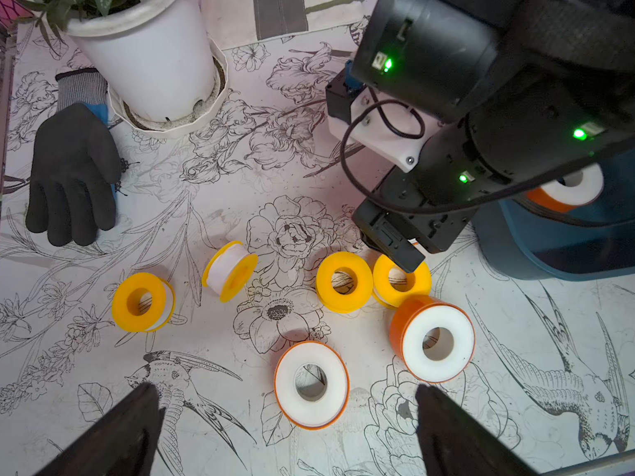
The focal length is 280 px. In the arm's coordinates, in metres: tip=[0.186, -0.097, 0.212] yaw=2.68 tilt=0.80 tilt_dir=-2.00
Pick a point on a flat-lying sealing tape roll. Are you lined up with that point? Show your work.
Flat-lying sealing tape roll: pixel (135, 321)
Where the gripper would land if lowered vertically: (295, 364)
Gap right in the picture ≈ -0.165 m
Gap up in the picture ≈ 0.040 m
Picture right, in the arm's axes = (cos(yaw), sin(yaw)) = (cos(2.68), sin(2.68)) = (-0.895, 0.445)
Picture up, in the arm's axes = (-sin(yaw), cos(yaw)) = (-0.445, -0.895)
Move = gap right × picture right + gap up × picture up = -0.165 × (-0.895, 0.445) + 0.040 × (-0.445, -0.895) = (0.130, -0.109) m
Target = tip + move = (0.186, -0.097) + (0.130, -0.109) = (0.316, -0.206) m
Length of the move = √(0.130² + (-0.109)²) = 0.170 m
Lined up (within 0.02 m)? 0.170 ≥ 0.02, so no
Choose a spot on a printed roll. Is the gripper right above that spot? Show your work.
Printed roll: pixel (560, 197)
Where the gripper would land if lowered vertically: (295, 364)
Gap right in the picture ≈ 0.283 m
Gap up in the picture ≈ 0.154 m
Picture right, in the arm's axes = (cos(yaw), sin(yaw)) = (cos(2.68), sin(2.68)) = (-0.895, 0.445)
Picture up, in the arm's axes = (-sin(yaw), cos(yaw)) = (-0.445, -0.895)
Move = gap right × picture right + gap up × picture up = 0.283 × (-0.895, 0.445) + 0.154 × (-0.445, -0.895) = (-0.322, -0.012) m
Target = tip + move = (0.186, -0.097) + (-0.322, -0.012) = (-0.136, -0.109) m
Length of the move = √((-0.322)² + (-0.012)²) = 0.322 m
Lined up (within 0.02 m)? 0.322 ≥ 0.02, so no
